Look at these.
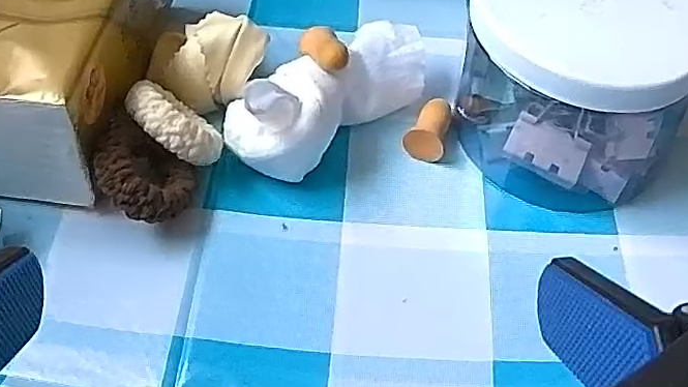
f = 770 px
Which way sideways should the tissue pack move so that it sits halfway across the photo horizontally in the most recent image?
Right.

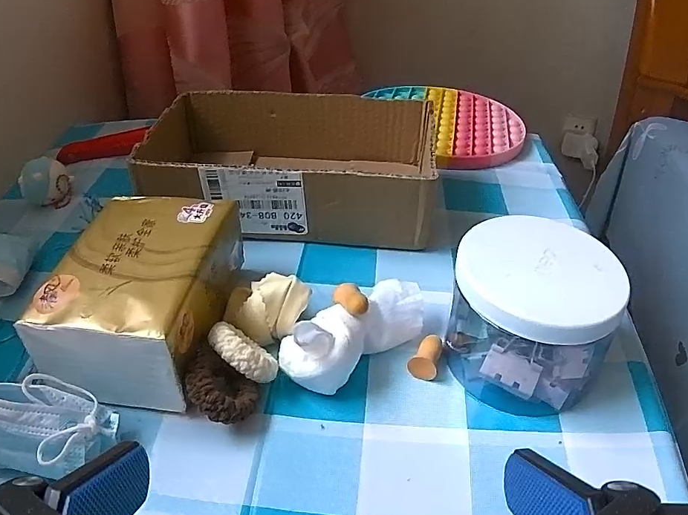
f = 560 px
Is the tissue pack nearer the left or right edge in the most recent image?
Left.

